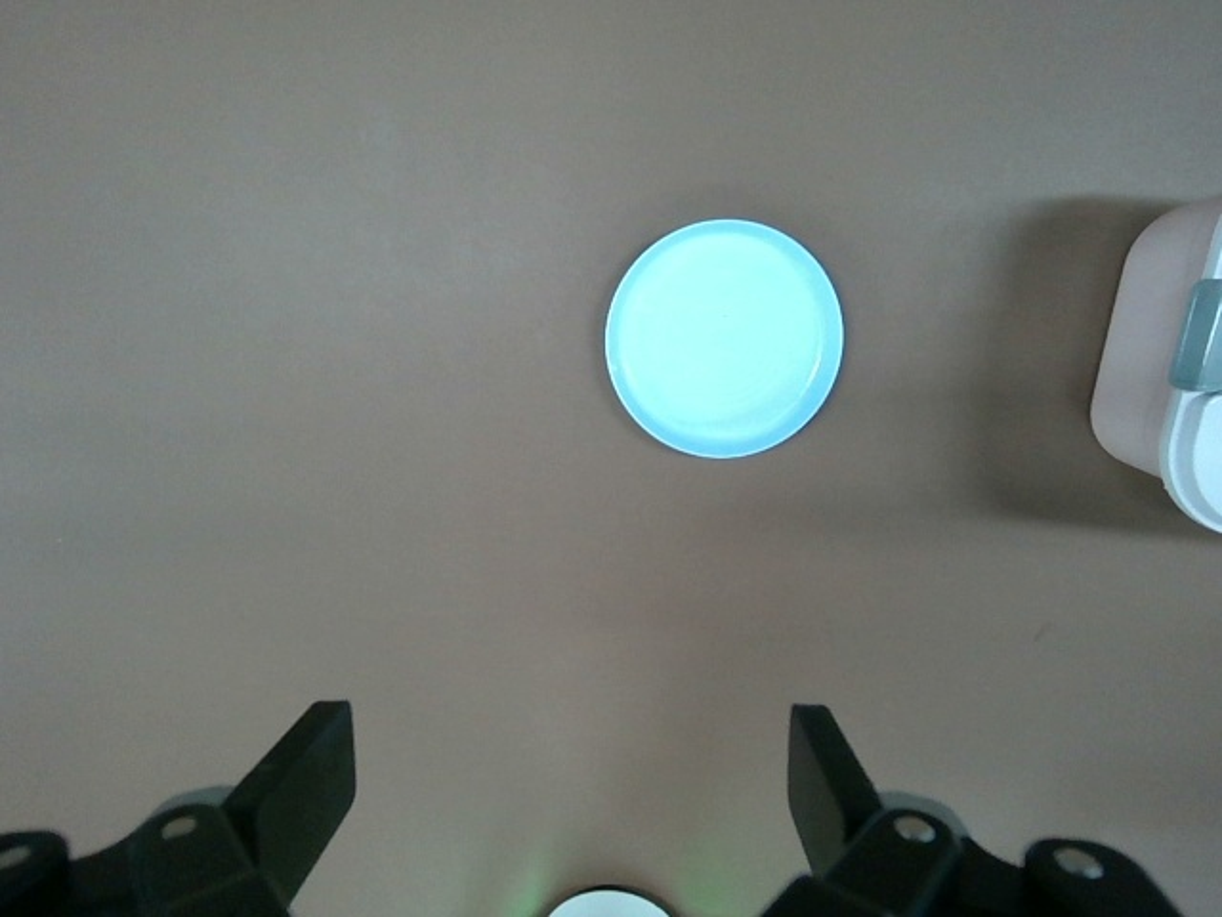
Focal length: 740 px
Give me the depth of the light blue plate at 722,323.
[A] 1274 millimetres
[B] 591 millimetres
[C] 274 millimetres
B
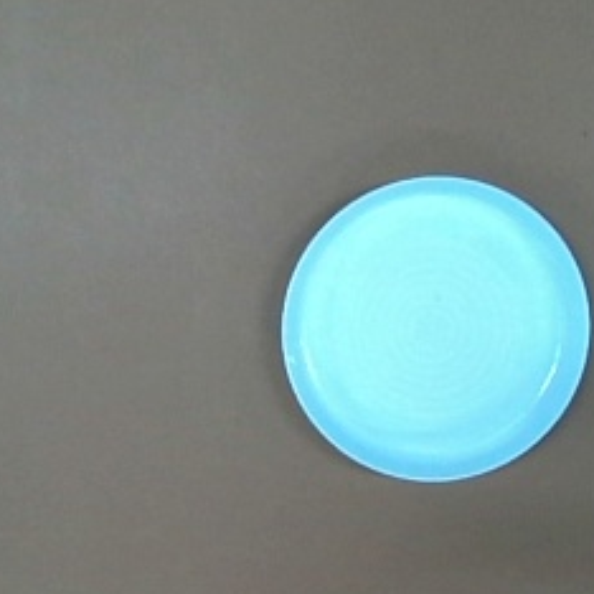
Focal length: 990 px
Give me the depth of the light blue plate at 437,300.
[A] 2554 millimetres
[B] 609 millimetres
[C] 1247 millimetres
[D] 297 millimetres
B
